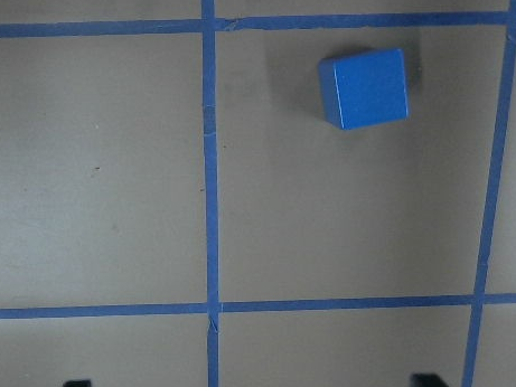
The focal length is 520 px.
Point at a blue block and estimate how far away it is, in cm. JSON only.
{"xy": [365, 84], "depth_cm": 36.6}
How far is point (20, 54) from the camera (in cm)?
40.3
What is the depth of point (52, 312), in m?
0.463
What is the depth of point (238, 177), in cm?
43.3
